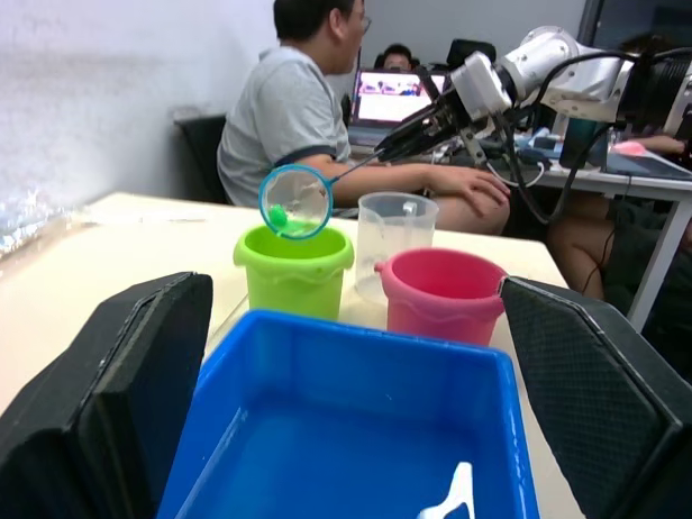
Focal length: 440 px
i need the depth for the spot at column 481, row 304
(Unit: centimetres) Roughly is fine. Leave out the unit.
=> 36
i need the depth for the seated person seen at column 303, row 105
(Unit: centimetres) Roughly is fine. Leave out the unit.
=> 97
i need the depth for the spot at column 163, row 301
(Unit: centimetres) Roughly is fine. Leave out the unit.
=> 7
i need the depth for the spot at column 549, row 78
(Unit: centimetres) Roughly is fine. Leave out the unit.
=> 39
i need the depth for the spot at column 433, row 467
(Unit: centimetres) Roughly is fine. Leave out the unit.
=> 30
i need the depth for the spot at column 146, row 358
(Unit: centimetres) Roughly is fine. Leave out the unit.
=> 6
